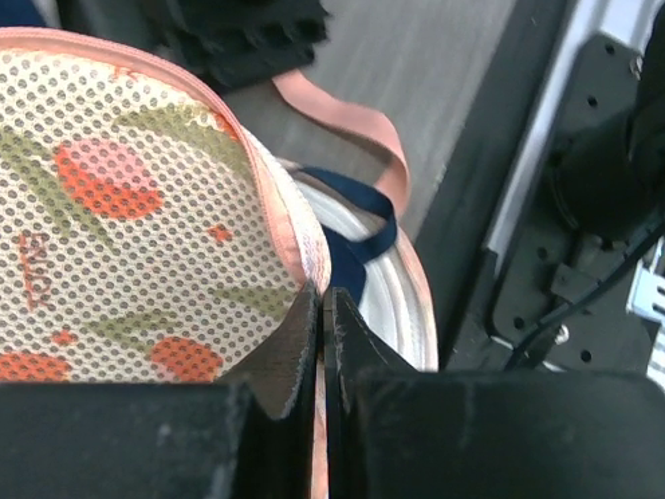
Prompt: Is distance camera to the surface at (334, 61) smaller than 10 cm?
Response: No

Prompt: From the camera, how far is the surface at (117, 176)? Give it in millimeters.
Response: Roughly 155 mm.

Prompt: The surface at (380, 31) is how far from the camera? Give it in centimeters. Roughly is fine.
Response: Estimated at 30 cm.

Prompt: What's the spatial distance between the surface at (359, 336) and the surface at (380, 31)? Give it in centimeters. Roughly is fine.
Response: Just about 24 cm.

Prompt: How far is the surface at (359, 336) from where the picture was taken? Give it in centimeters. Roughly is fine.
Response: The depth is 11 cm.

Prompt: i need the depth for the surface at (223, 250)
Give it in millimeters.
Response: About 159 mm from the camera.

